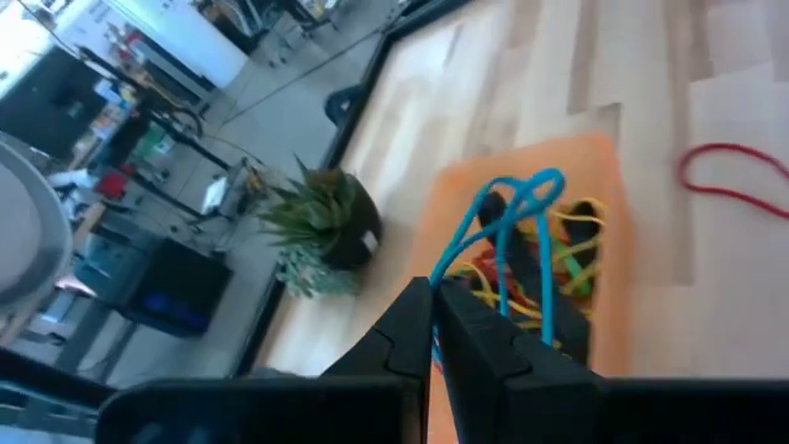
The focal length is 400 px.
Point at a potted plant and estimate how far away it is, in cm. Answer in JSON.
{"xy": [322, 217], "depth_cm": 34.0}
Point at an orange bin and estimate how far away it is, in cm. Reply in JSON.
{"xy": [582, 156], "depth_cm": 24.2}
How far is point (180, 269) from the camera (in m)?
2.42
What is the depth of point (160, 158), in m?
3.59
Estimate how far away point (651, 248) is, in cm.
23.9
